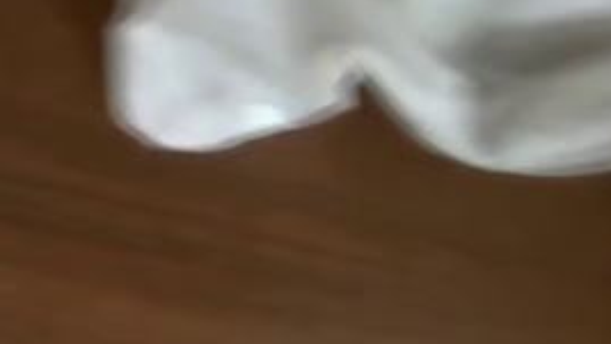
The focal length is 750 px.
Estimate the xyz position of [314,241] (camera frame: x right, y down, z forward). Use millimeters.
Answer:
(3, 22, 239)

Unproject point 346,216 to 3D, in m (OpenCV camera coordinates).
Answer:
(0.013, 0.014, 0.243)

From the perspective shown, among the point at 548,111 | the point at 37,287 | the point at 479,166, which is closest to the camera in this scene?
the point at 37,287

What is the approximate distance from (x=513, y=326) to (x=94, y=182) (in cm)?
14.7

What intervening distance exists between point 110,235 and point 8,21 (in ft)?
0.231

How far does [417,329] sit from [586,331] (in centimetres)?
6.5

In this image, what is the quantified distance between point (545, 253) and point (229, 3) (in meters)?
0.144

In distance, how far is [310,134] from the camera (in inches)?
9.49

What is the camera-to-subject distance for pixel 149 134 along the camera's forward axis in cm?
21.7

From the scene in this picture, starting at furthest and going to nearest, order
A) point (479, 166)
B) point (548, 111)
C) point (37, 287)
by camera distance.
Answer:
point (479, 166), point (548, 111), point (37, 287)

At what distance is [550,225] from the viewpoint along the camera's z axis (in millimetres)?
265

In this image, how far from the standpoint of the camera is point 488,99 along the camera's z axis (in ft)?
0.790

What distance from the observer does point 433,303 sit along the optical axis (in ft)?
0.820

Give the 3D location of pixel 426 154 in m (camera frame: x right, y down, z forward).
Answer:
(0.041, -0.006, 0.253)

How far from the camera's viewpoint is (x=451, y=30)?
0.805 ft

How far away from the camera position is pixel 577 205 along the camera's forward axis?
26.9cm

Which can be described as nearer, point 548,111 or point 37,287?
point 37,287

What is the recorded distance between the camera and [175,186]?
0.745ft

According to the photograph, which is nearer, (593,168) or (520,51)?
(520,51)

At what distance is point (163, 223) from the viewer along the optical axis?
0.739ft

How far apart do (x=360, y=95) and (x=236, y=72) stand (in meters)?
0.059

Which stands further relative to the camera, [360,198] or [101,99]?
[360,198]

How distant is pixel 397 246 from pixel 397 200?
0.049ft
